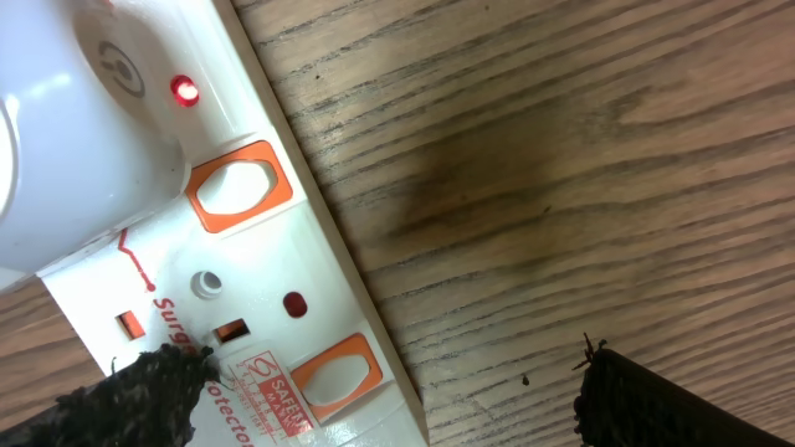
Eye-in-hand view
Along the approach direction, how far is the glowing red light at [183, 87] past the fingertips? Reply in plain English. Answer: Estimated 1.9 cm.
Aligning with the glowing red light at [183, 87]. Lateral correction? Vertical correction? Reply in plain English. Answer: Move 4.5 cm left and 6.2 cm up to align with the glowing red light at [183, 87].
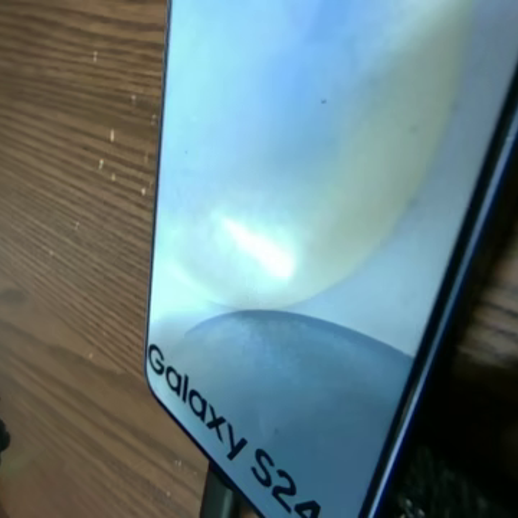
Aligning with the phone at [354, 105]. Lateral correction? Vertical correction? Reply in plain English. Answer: Move 2.5 cm right and 6.3 cm up to align with the phone at [354, 105].
